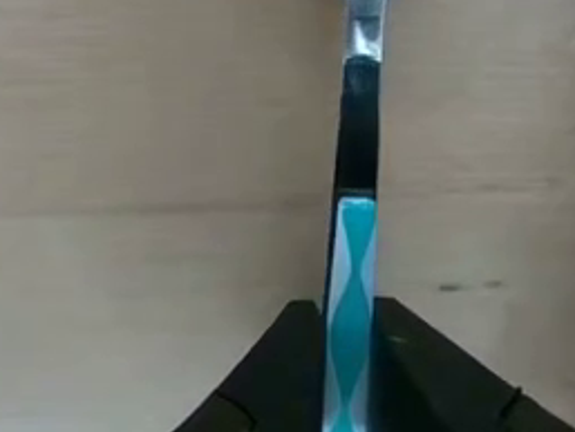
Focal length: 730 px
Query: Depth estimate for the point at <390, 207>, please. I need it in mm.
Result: About 112 mm
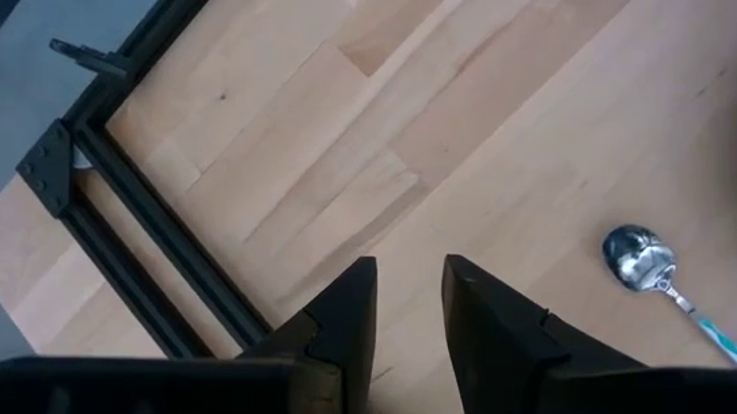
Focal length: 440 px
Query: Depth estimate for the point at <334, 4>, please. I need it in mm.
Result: About 339 mm
